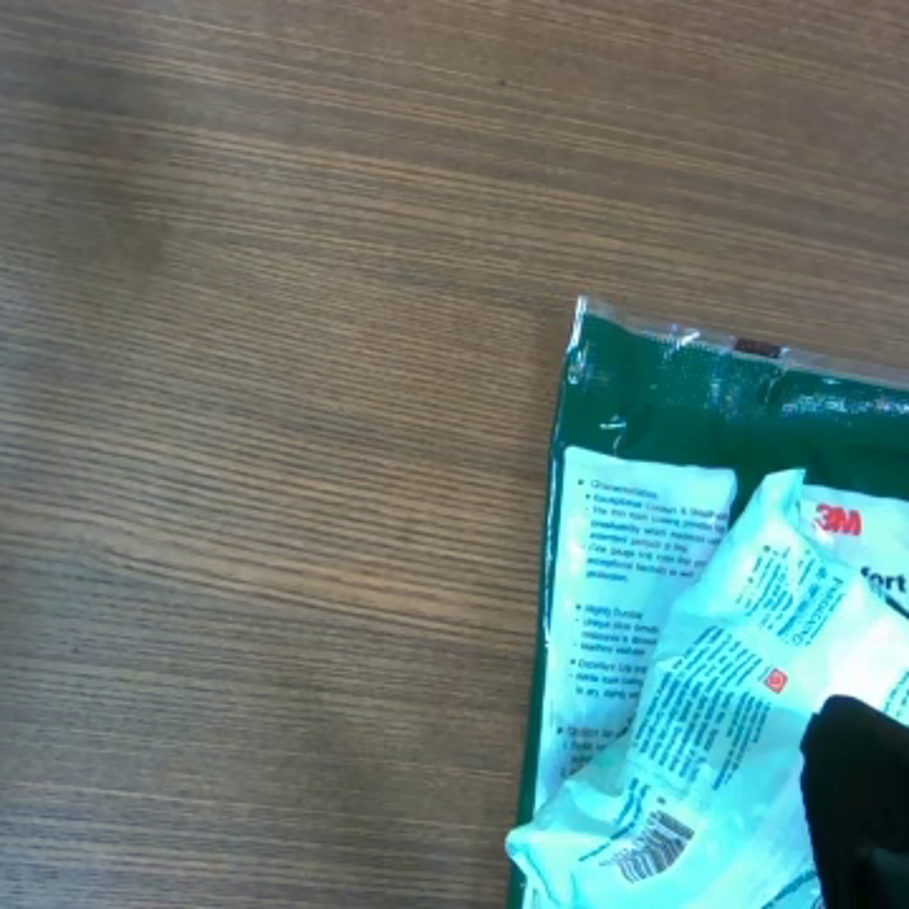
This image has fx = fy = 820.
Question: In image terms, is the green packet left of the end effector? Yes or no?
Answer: No

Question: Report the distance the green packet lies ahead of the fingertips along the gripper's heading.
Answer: 6.3 inches

